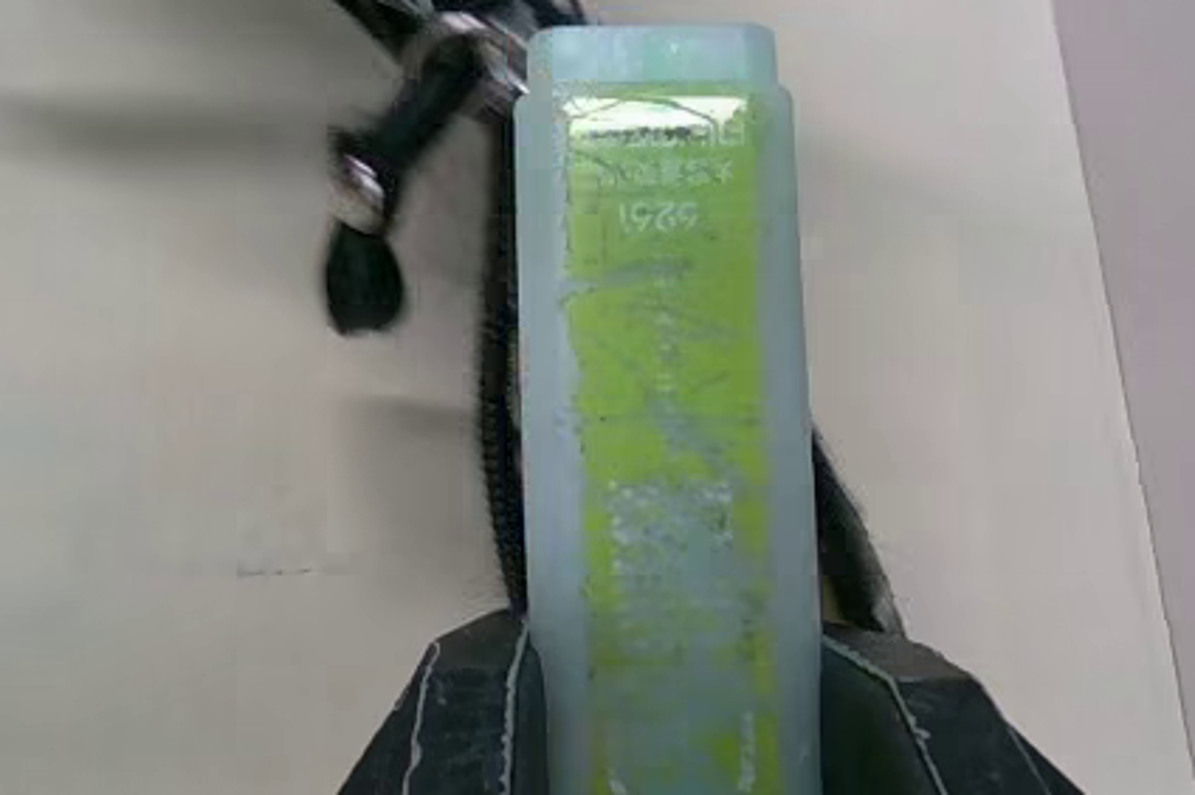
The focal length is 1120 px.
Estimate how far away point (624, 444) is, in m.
0.092
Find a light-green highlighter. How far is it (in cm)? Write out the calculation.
Position in the image: (666, 415)
Edge pixels: (530, 623), (818, 611)
Span in pixels = √((818 − 530)² + (623 − 611)²) = 288 px
Real span ≈ 2.3 cm
Distance from the camera = focal length × real span ÷ span in pixels = 1120 × 2.3 ÷ 288 = 8.9 cm
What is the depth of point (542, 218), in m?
0.096
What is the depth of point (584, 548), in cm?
9.1
